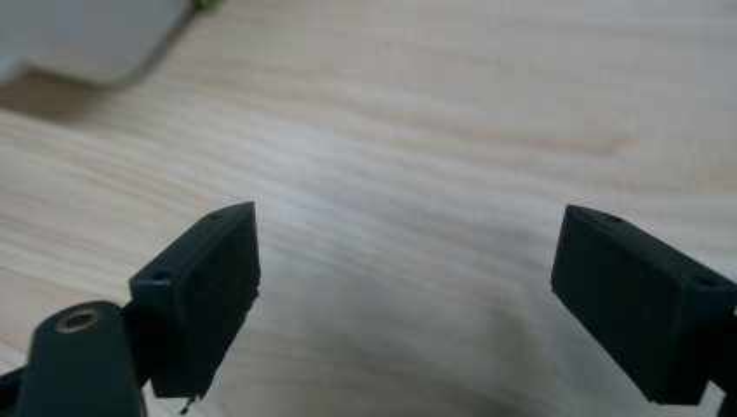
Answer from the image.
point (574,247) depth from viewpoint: 9 cm.
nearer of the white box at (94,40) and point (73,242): Point (73,242).
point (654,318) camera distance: 7 cm.
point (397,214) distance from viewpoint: 13 cm.
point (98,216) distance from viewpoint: 14 cm.
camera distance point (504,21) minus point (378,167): 4 cm.
